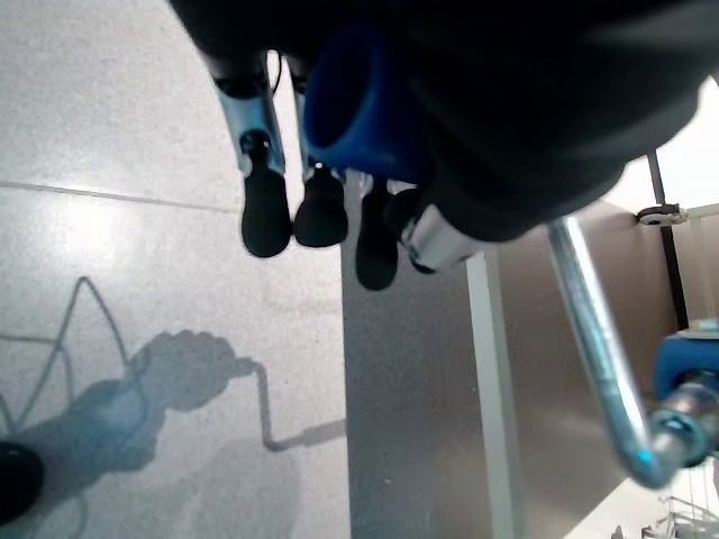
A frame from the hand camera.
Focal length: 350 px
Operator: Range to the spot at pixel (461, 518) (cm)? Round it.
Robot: 61 cm.
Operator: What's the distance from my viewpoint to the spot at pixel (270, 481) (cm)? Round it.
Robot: 43 cm.
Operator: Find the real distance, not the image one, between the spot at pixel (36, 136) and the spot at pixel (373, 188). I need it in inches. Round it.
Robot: 16 in.
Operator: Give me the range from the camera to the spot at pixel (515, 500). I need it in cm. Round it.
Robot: 41 cm.
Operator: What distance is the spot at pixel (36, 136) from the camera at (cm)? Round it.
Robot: 35 cm.
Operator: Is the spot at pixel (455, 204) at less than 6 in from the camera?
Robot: Yes.
